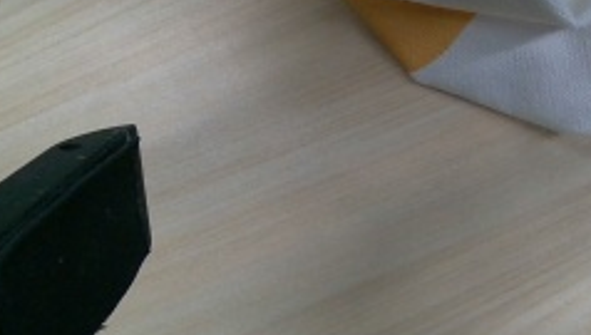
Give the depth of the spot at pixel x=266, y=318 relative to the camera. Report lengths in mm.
About 150 mm from the camera.
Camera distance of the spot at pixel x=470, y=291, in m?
About 0.140 m.
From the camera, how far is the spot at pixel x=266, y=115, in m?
Around 0.158 m.
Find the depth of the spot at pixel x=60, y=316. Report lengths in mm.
Estimated at 74 mm.
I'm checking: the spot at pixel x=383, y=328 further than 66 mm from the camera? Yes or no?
yes
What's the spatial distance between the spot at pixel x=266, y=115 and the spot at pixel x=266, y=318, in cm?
Approximately 5.6 cm.
